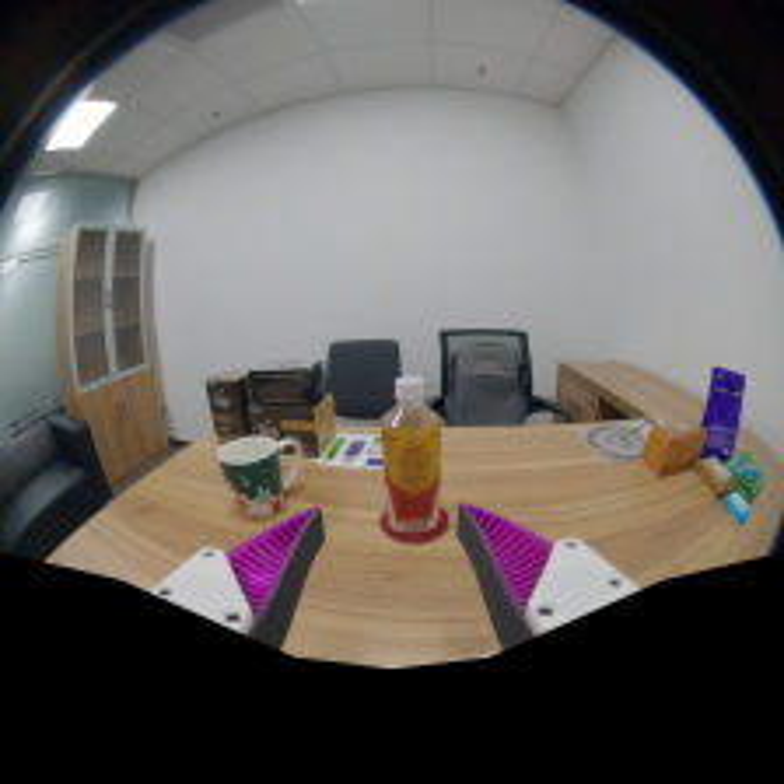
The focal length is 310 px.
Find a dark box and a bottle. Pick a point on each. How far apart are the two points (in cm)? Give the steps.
Dark box: at (225, 393), depth ≈ 53.8 cm
Bottle: at (411, 432), depth ≈ 28.0 cm
Offset across the image ≈ 34.9 cm
Depth offset = 53.8 - 28.0 = 25.8 cm
Distance = √(offset across the image² + depth offset²) = √(34.9² + 25.8²) = 43.4 cm
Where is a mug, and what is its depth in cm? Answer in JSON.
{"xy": [250, 467], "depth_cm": 33.4}
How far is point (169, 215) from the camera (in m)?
1.50
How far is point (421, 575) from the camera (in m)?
0.28
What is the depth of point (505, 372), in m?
1.16
